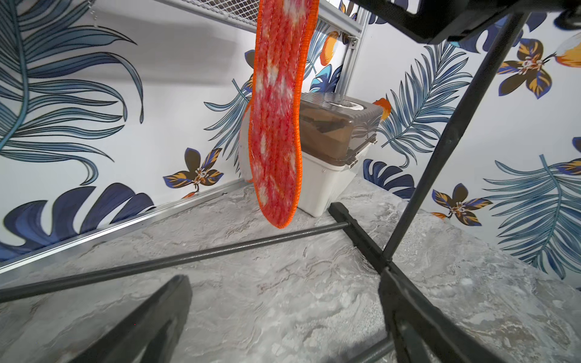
Give me the range from the camera to the point at (431,196). (Unit: inches) Format: JSON
Answer:
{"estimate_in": 25.2}
I need to know: is the point at (515,181) nearer the camera than the point at (202,92) is? Format: JSON
Answer:
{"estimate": false}
Checking: how far is the point at (155,128) from my camera right now? (Unit: inches) Format: JSON
Answer:
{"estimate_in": 12.7}
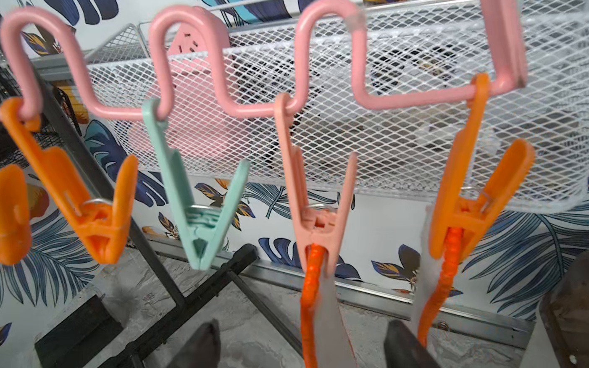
Give me the range from the camera to the point at (560,291). (Unit: inches) Format: JSON
Answer:
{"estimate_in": 10.1}
Checking: how far is the point at (77,17) from my camera right now? (Unit: inches) Format: JSON
Answer:
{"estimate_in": 15.6}
